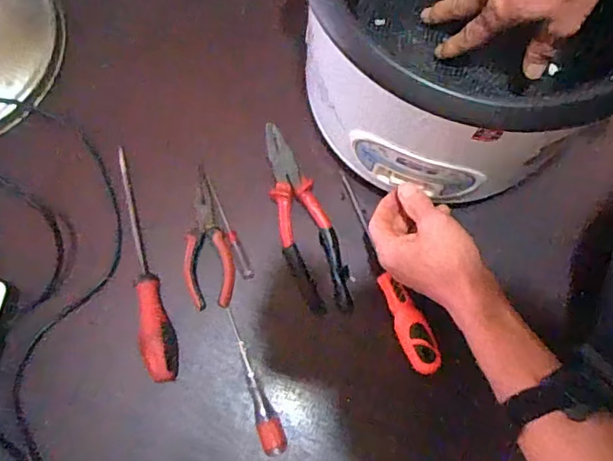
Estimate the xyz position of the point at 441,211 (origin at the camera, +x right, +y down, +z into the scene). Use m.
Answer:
(0.122, -0.018, 0.488)

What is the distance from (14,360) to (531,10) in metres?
0.557

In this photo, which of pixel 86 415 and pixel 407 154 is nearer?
pixel 407 154

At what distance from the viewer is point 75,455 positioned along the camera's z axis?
1.685 ft

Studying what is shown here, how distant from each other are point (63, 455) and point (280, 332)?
0.233 m

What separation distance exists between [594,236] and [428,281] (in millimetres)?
218

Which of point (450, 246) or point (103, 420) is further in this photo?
point (103, 420)

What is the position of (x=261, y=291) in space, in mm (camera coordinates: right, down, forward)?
(-47, 63, 555)

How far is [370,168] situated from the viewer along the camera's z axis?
20.71 inches

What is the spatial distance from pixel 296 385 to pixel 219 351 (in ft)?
0.287

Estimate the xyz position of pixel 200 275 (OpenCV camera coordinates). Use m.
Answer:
(-0.111, 0.047, 0.566)

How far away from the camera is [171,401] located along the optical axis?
0.547 m

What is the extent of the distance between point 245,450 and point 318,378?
0.323 feet

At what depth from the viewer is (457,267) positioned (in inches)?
17.11

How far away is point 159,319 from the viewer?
535 millimetres

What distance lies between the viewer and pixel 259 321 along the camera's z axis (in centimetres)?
55.0

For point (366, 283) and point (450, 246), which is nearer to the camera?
point (450, 246)

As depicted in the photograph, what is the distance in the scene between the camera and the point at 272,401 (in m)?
0.531

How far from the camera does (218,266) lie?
56.9 cm

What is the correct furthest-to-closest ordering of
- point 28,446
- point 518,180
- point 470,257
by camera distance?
point 518,180 > point 28,446 > point 470,257

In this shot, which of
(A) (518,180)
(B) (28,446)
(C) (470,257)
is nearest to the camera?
(C) (470,257)

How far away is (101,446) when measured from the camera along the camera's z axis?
1.709ft

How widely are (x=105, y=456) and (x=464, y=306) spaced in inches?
14.42
